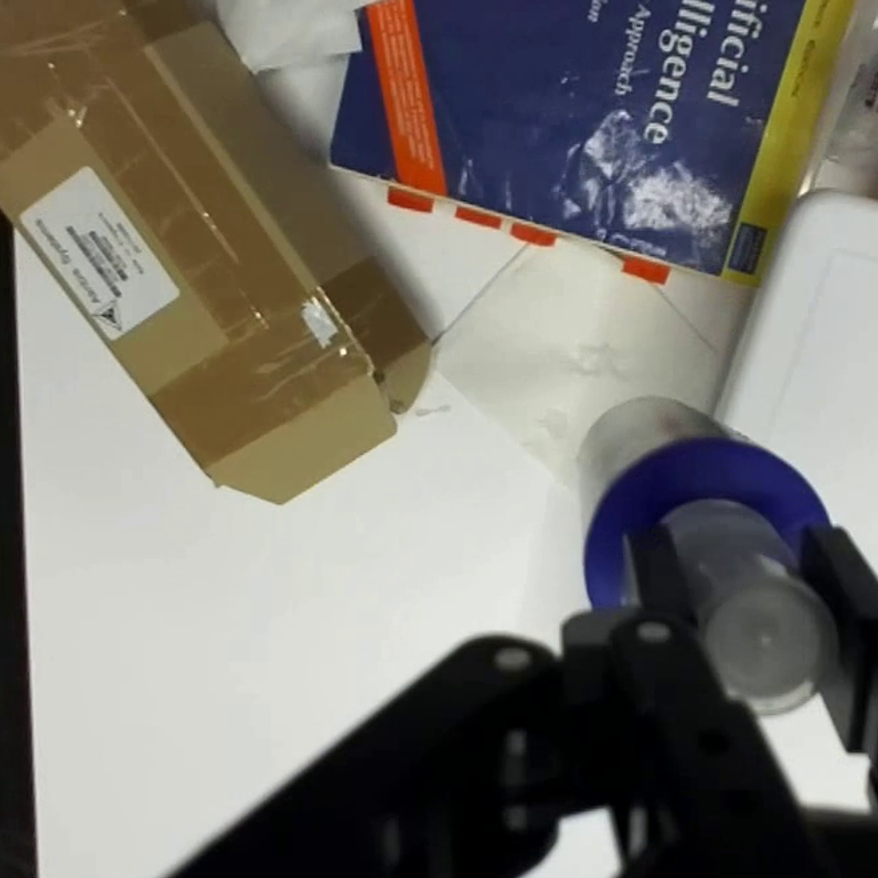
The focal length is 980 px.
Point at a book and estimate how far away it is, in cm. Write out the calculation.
Location: (605, 118)
Endpoints: (363, 45), (813, 144)
Apparent size = sqrt((813 - 363)^2 + (144 - 45)^2) = 461 px
True size ≈ 23.6 cm
Depth = focal length * true size / apparent size = 980 * 23.6 / 461 = 50.2 cm
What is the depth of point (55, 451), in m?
0.588
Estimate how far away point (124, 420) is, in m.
0.585
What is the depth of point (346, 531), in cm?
61.3
